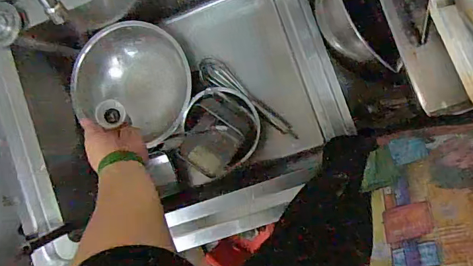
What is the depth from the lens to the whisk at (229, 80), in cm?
86.9
